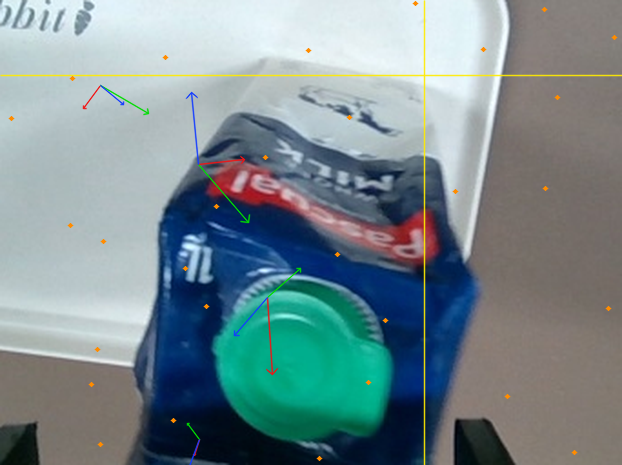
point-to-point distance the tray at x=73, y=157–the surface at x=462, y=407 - 9.6 inches
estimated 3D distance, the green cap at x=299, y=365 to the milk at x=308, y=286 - 0.6 inches
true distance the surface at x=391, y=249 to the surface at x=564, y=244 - 8.5 inches
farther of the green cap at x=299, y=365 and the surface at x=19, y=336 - The surface at x=19, y=336
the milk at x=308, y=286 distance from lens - 5.8 inches
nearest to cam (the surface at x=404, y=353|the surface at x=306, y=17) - The surface at x=404, y=353
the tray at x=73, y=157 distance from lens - 13.5 inches
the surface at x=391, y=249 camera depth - 6.5 inches
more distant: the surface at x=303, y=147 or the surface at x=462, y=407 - The surface at x=462, y=407
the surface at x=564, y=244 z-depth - 13.9 inches
